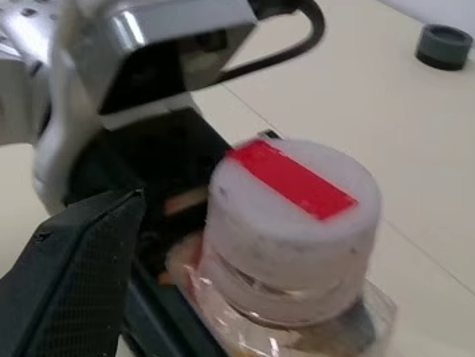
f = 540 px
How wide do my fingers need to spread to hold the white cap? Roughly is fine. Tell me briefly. The real-world width of the white cap is close to 35 mm.
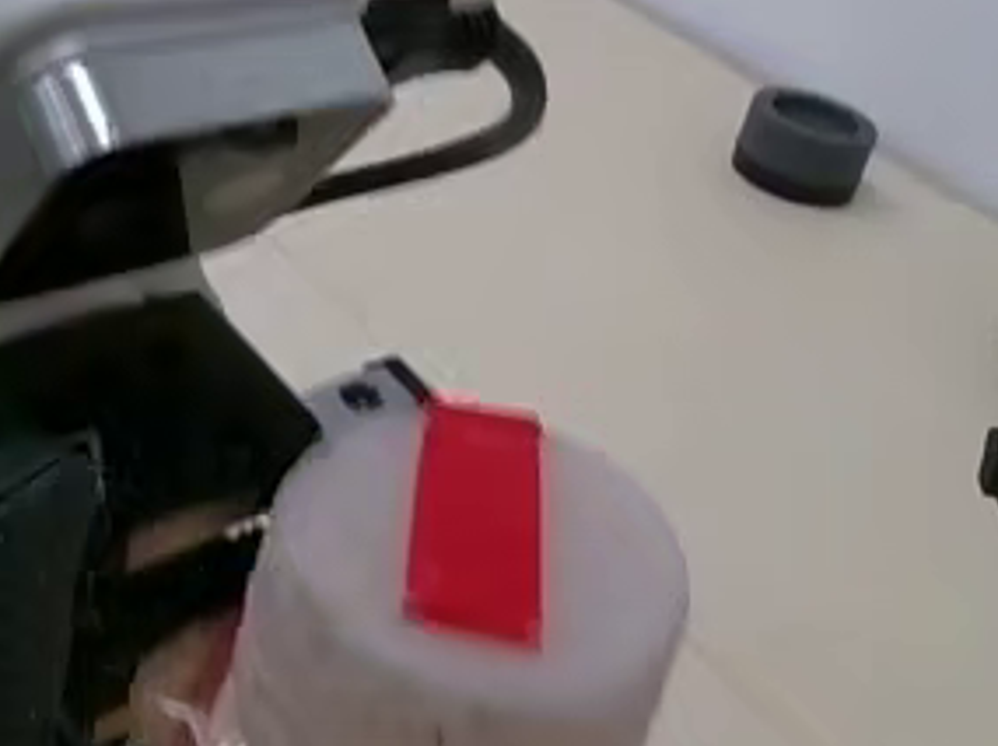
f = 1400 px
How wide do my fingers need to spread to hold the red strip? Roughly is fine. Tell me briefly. The real-world width of the red strip is close to 11 mm.
